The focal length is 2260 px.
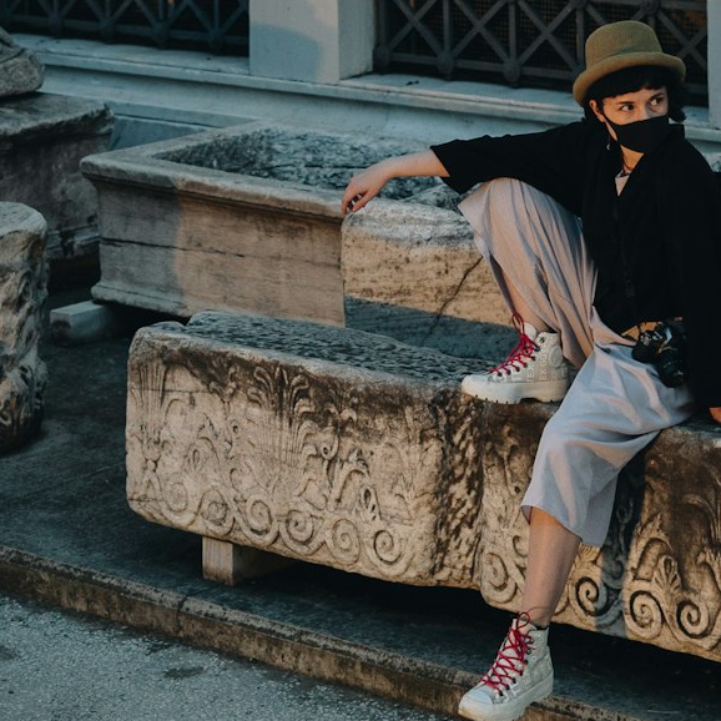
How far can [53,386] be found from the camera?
308 inches

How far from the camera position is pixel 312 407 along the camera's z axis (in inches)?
219

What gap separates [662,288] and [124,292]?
347 centimetres

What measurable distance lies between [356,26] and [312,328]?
3.40 meters

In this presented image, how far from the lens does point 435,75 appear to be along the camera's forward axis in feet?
29.9

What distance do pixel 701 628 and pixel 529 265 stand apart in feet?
3.23

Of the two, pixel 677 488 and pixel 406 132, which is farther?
pixel 406 132

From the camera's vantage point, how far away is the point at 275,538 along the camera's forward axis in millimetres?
5741

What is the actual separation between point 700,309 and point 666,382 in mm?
178

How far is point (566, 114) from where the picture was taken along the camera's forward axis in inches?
333

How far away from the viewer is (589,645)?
5.51m

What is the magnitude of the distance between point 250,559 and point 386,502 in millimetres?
626

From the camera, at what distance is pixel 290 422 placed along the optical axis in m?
5.63

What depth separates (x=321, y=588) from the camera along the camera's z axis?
591cm

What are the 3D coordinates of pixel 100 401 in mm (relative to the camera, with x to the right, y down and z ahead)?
(-874, 136, 7635)

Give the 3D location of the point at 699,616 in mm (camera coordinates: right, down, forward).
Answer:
(745, 564, 4999)

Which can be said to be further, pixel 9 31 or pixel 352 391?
pixel 9 31

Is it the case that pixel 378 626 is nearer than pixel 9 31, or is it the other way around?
pixel 378 626

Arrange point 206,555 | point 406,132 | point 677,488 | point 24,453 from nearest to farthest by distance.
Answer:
1. point 677,488
2. point 206,555
3. point 24,453
4. point 406,132

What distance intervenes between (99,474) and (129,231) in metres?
1.54

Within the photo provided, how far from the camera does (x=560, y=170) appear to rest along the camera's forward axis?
17.9 ft

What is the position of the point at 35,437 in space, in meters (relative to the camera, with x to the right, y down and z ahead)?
(-1.03, 0.24, 7.23)

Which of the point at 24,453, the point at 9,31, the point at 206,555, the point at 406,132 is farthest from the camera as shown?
the point at 9,31
